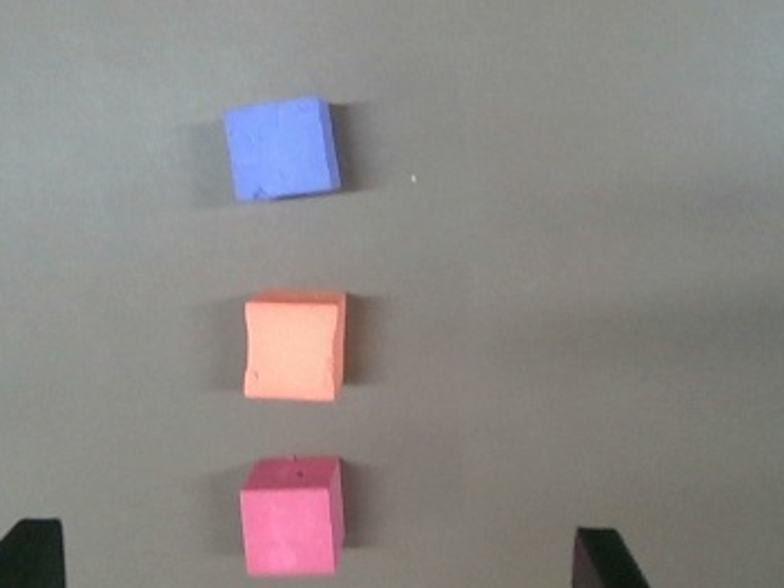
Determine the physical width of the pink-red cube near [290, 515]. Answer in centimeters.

It measures about 6.8cm.

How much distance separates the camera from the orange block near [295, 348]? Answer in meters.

Close to 0.564m.

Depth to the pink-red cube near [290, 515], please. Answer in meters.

About 0.568m from the camera.

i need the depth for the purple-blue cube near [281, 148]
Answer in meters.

The camera is 0.541m from the purple-blue cube near [281, 148].

